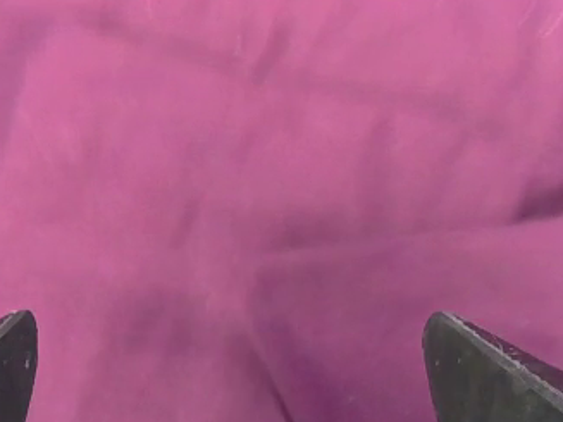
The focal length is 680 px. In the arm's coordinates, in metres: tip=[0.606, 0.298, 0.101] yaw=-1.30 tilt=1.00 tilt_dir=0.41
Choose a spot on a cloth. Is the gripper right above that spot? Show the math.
Cloth: at (224, 99)
Where the gripper would land: (279, 326)
Error right in the image ≈ -0.017 m
Error up in the image ≈ 0.075 m
Image right, in the arm's axes = (cos(yaw), sin(yaw)) = (cos(-1.30), sin(-1.30)) = (0.267, -0.964)
Image up, in the arm's axes = (-sin(yaw), cos(yaw)) = (0.964, 0.267)
Move = error right × image right + error up × image up = -0.017 × (0.267, -0.964) + 0.075 × (0.964, 0.267) = (0.068, 0.036) m
Target = tip + move = (0.606, 0.298) + (0.068, 0.036) = (0.674, 0.334) m
Length of the move = √(0.068² + 0.036²) = 0.077 m
Lined up (within 0.02 m)? 0.077 ≥ 0.02, so no
